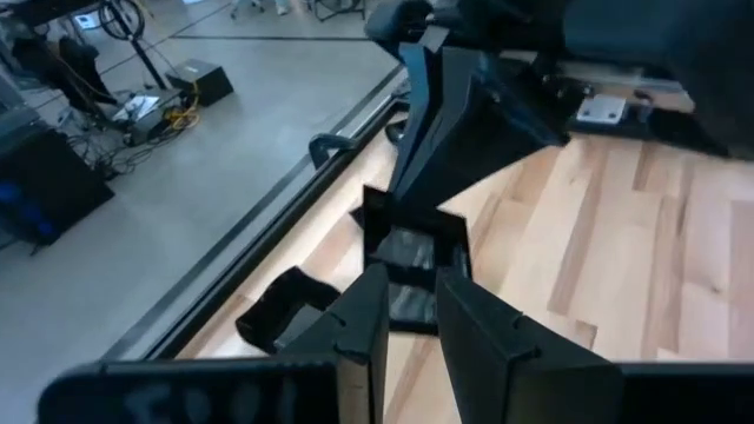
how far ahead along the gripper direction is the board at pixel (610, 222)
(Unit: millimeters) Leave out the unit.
278
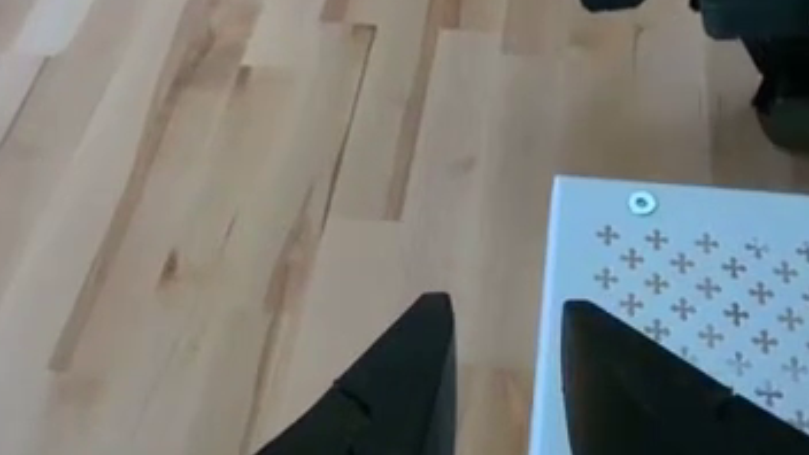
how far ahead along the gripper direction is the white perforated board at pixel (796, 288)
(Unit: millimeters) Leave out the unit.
112
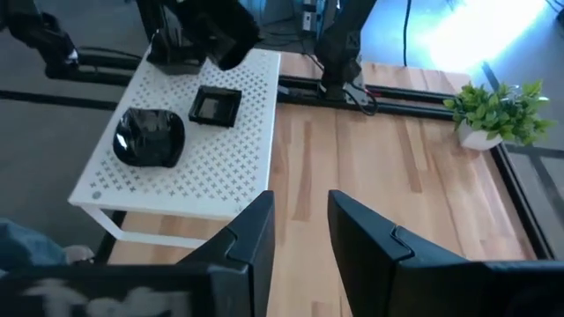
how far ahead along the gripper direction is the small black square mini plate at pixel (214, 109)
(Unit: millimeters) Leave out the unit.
310
